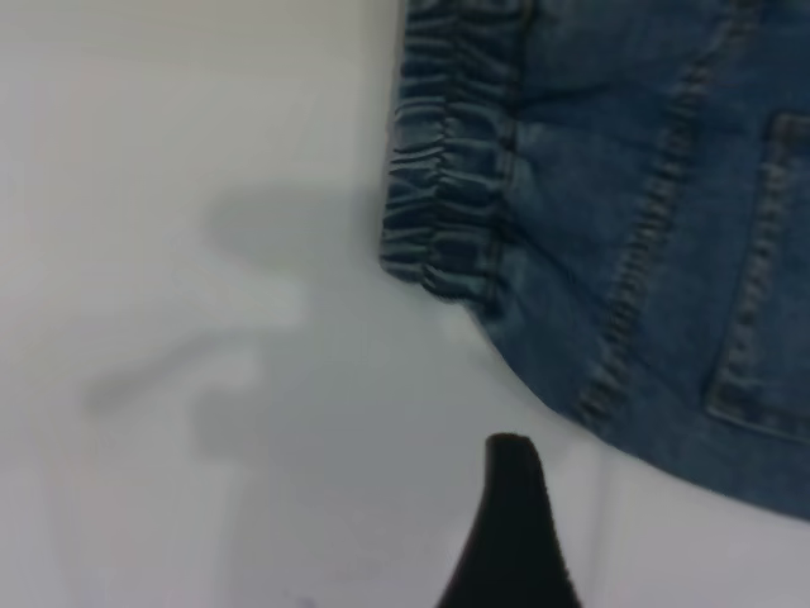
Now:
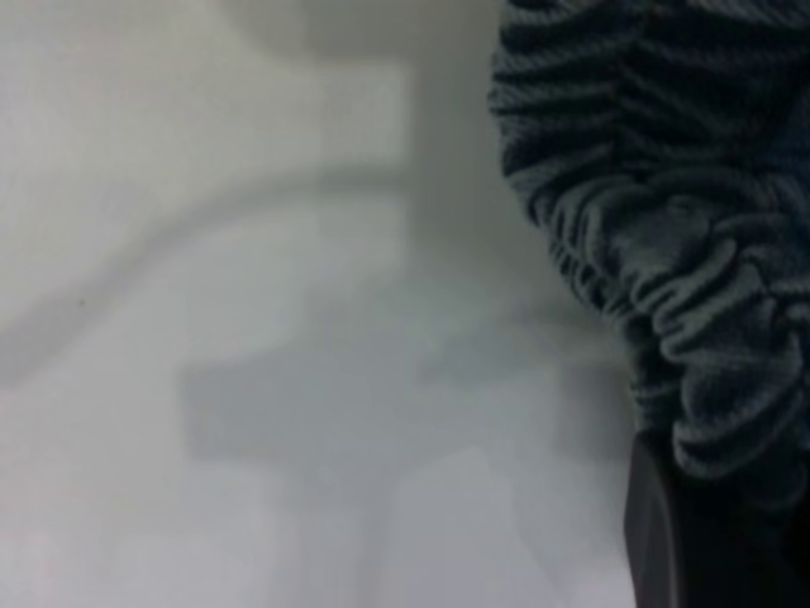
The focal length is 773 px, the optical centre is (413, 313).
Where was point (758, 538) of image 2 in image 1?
on the gripper
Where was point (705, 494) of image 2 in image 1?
on the gripper
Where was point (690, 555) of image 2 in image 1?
on the gripper
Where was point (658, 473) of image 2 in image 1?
on the gripper
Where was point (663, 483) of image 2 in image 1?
on the gripper
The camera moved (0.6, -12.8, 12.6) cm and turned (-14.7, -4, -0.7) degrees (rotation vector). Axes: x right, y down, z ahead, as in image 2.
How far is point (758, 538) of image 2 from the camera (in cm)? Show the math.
Same point in image 1: it moves with the camera, so can't triangulate
Depth by eye ≈ 9.8 cm
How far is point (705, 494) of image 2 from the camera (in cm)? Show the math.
Same point in image 1: it moves with the camera, so can't triangulate
Depth by eye ≈ 10.6 cm
